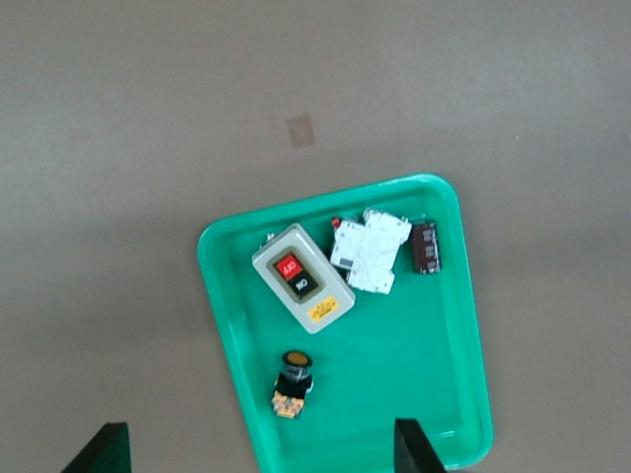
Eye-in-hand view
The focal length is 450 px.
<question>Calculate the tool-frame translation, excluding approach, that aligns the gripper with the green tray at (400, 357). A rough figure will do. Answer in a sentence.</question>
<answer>Aligning the claw with the green tray at (400, 357) in the tool frame takes 0.13 meters to the right and 0.08 meters down.</answer>
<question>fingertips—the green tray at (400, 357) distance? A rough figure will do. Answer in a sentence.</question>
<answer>Right now, the green tray at (400, 357) is 0.36 meters from the gripper tips.</answer>
